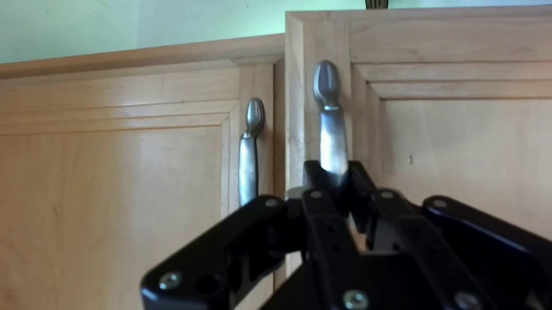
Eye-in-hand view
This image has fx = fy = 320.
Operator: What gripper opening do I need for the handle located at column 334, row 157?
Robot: Just about 1.3 cm.
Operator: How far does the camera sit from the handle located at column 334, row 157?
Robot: Around 16.2 cm.
